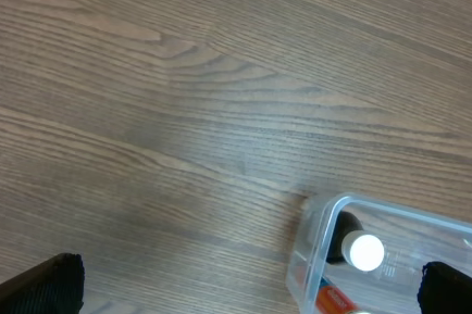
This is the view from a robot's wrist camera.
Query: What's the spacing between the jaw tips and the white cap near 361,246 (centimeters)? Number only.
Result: 21.5
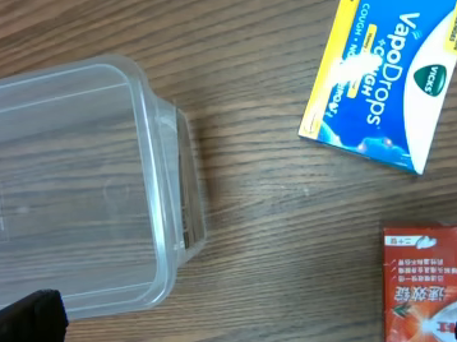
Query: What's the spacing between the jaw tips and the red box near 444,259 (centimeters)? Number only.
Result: 19.1
